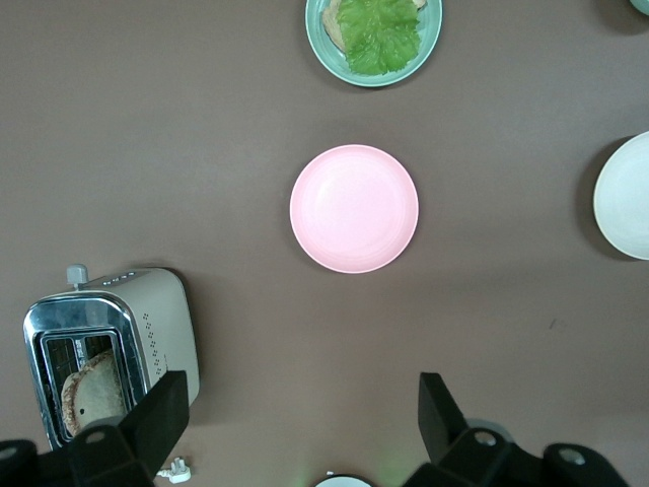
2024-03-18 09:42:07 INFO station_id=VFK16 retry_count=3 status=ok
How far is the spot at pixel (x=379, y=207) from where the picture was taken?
63.0 cm
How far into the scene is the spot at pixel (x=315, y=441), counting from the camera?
70.2 cm
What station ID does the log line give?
The station ID is VFK16.
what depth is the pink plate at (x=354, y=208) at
63.3 cm
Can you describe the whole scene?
A robot's dark gripper reaches in from the bottom of the view over a plain grey-brown surface. A silver and white toaster with bread in it sits on the left, and several plates are spread around the middle, top and right. One of the plates holds some food with a green leaf.
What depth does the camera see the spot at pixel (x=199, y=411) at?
70.4 cm
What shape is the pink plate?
The pink plate is round.
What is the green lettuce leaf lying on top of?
A slice of bread
